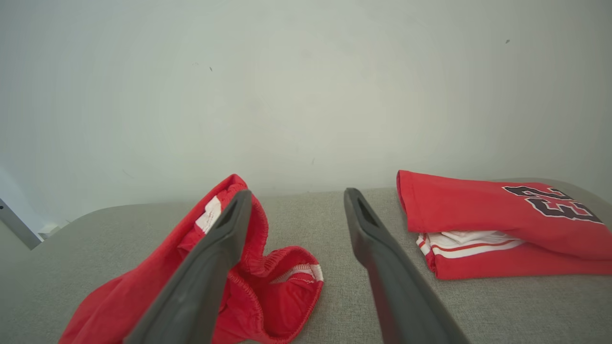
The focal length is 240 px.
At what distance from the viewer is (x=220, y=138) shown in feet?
1.847

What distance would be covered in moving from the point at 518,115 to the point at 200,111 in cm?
65.6

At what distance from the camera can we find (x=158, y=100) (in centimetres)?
54.4

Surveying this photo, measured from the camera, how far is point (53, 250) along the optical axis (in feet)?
1.347

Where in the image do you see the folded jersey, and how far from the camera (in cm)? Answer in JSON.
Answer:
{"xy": [502, 223], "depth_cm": 23.9}

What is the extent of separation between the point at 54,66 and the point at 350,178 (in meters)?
0.784

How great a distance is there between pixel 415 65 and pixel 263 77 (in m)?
0.292

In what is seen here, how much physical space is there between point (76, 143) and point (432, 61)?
0.926 m

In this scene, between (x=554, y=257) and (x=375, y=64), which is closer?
(x=554, y=257)

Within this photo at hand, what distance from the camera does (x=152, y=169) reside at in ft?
2.109

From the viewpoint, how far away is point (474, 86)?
42.5cm

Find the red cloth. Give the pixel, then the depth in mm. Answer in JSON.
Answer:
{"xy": [267, 287], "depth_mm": 241}

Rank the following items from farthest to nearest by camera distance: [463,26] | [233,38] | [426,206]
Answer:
[233,38], [463,26], [426,206]

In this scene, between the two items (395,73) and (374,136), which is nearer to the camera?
(395,73)

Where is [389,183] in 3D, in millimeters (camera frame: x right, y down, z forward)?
(197, 30, 545)

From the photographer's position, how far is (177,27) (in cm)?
46.2

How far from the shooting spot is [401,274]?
70 mm

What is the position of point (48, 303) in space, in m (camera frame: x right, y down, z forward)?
(-0.351, 0.182, 0.296)

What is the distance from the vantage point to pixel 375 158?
0.525 m
